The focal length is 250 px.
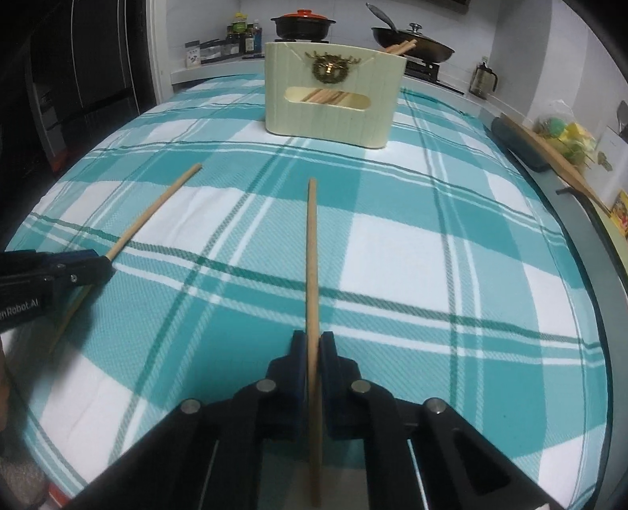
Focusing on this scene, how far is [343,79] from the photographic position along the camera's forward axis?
21.4cm

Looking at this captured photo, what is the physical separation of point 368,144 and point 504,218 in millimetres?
186

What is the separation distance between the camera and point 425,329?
0.133 meters

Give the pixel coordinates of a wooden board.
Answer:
(551,153)

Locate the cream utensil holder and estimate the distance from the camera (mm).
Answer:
(331, 97), 237 mm

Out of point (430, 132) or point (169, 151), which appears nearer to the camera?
point (169, 151)

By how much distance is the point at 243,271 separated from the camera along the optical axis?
15.0cm

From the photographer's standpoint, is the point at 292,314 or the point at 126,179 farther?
the point at 126,179

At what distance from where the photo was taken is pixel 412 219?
0.195 meters

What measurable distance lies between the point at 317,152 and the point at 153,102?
817 millimetres

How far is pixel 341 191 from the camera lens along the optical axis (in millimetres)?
210

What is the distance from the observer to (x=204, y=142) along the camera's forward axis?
270 mm

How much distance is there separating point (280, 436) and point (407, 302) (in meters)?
0.112

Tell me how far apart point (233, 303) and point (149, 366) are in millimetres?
65

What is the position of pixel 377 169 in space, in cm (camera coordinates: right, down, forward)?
(6.7, -9.1, 24.3)

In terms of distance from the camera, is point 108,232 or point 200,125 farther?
point 200,125

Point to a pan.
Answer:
(429,50)

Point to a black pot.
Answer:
(301,23)

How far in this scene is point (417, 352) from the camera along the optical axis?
123mm

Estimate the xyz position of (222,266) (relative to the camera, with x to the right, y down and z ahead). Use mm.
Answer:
(-59, 7, 151)

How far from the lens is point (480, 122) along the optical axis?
51.3 centimetres
